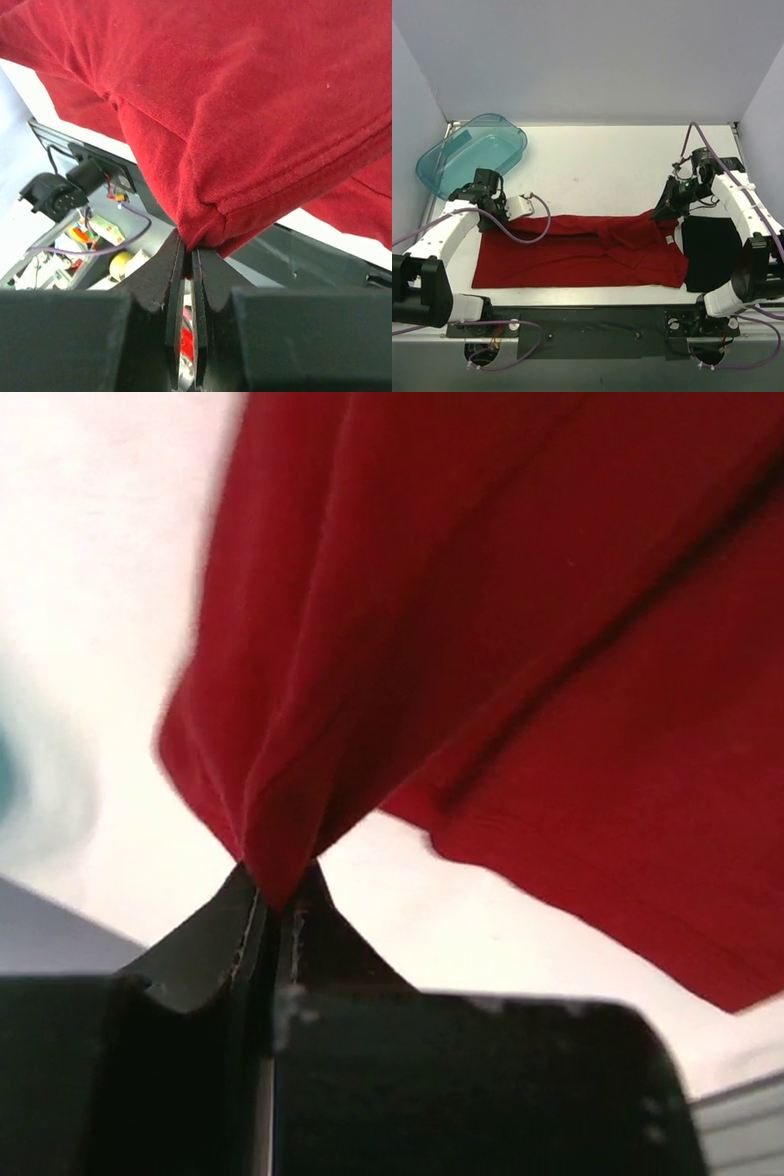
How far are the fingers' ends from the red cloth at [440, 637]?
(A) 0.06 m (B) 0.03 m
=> (A) 0.06 m
